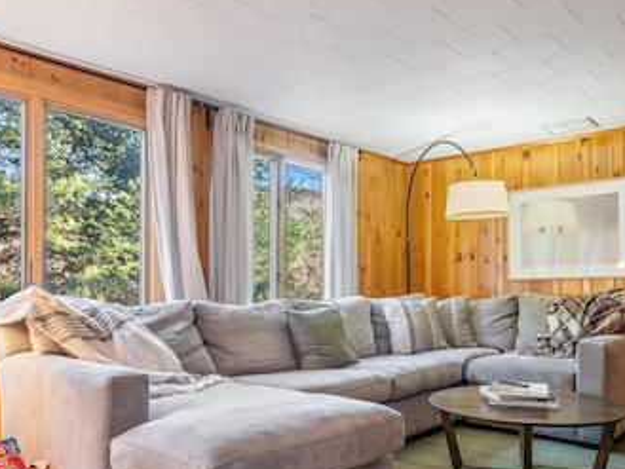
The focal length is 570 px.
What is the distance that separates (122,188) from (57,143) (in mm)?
439

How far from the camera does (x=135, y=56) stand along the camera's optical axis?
3.25m

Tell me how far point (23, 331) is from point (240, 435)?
4.51 feet

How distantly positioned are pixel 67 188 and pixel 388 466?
244 centimetres

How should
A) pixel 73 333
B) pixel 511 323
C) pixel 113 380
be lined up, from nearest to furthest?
pixel 113 380 → pixel 73 333 → pixel 511 323

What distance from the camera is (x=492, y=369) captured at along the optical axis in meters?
3.65

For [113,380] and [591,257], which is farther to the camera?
[591,257]

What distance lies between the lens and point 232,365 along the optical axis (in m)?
3.12

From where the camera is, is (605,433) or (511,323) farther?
(511,323)

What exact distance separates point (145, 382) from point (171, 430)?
29cm

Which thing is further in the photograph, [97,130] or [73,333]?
[97,130]

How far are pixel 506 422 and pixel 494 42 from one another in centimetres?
191

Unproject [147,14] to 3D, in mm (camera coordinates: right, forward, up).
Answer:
(-748, 2759, 991)

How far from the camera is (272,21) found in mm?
2819

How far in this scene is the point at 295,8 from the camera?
8.81ft

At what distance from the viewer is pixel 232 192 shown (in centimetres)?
397

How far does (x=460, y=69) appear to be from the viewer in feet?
10.9

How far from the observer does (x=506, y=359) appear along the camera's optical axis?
3.65 meters

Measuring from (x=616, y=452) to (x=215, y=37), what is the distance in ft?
10.2

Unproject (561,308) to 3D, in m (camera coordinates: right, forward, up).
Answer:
(1.79, 3.96, -0.54)

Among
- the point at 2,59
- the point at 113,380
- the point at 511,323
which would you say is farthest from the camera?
the point at 511,323

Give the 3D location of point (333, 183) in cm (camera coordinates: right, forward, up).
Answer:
(18, 487, 41)

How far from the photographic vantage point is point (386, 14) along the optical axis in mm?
2713
